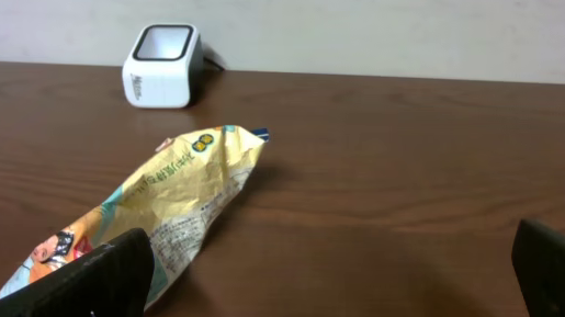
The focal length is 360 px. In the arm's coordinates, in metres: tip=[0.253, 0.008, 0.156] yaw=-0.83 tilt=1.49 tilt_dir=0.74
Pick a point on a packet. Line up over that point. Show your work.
Packet: at (170, 199)
Spot straight below the gripper: below the image
Gap right in the image ≈ -0.112 m
Gap up in the image ≈ 0.135 m
Image right, in the arm's axes = (cos(yaw), sin(yaw)) = (cos(-0.83), sin(-0.83)) = (0.675, -0.738)
Image up, in the arm's axes = (-sin(yaw), cos(yaw)) = (0.738, 0.675)
Move = gap right · image right + gap up · image up = -0.112 · (0.675, -0.738) + 0.135 · (0.738, 0.675) = (0.024, 0.174) m
Target = tip + move = (0.253, 0.008) + (0.024, 0.174) = (0.277, 0.182) m
Length of the move = √(0.024² + 0.174²) = 0.176 m
Lined up before the move (within 0.02 m)? 0.176 ≥ 0.02, so no
